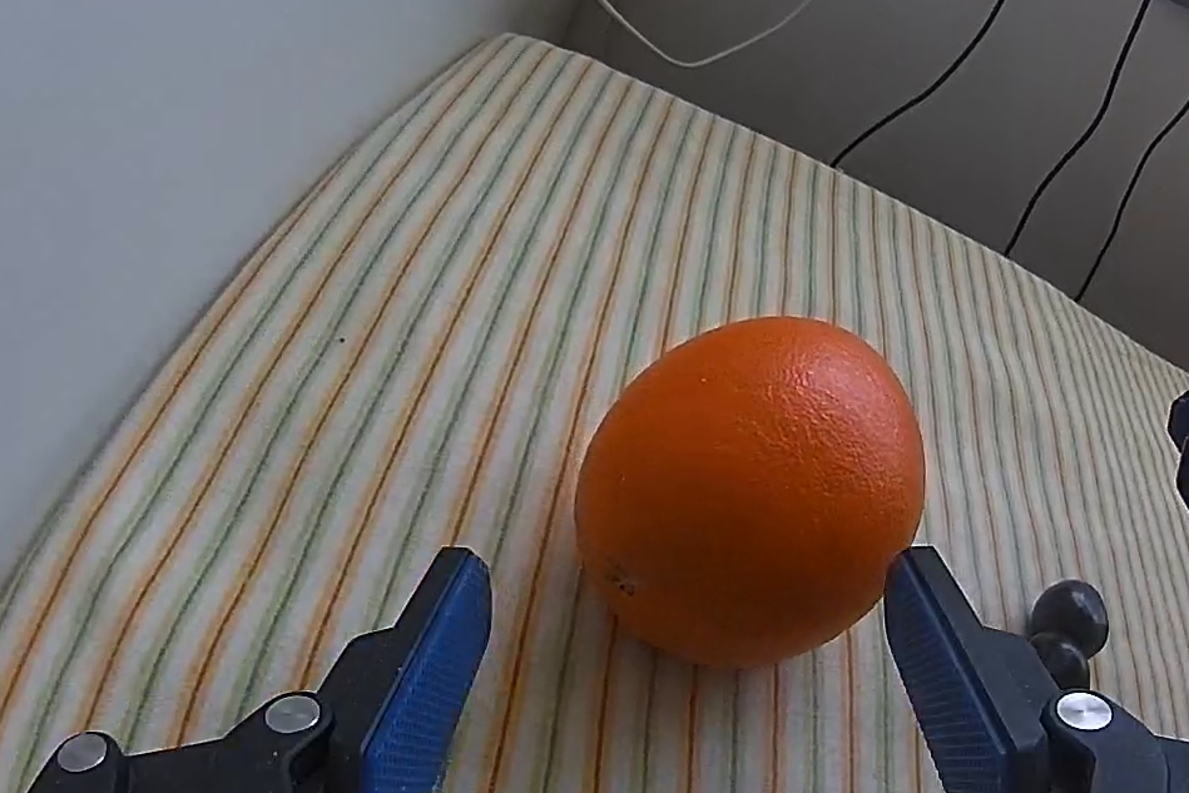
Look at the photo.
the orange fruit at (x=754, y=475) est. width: 6.7 centimeters.
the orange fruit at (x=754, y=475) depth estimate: 12.2 centimeters.
